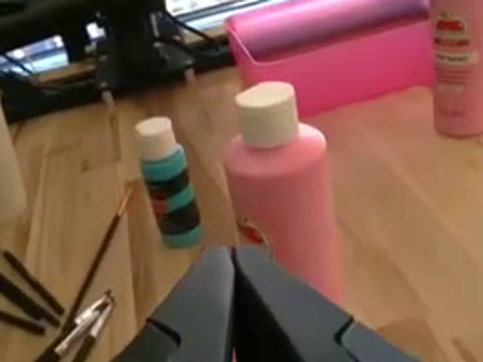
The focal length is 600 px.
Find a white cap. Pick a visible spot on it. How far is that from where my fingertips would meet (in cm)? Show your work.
Where the fingertips would meet: pixel (240, 267), depth ≈ 10.9 cm
White cap: pixel (267, 102), depth ≈ 26.5 cm
Forward = object depth - fingertip depth = 26.5 - 10.9 = 15.6 cm
Right of the fingertips ≈ 2.7 cm
Down from the fingertips ≈ -4.7 cm
Total distance = √(forward² + right² + down²) = √(15.6² + 2.7² + (-4.7)²) = 16.5 cm
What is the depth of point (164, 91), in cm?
72.4
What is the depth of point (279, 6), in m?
0.72
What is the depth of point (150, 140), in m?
0.41
